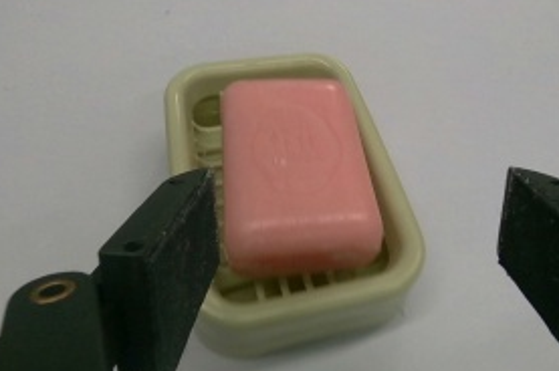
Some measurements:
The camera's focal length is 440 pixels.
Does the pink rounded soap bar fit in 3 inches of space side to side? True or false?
true
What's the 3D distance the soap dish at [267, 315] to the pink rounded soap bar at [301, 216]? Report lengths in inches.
1.3 inches
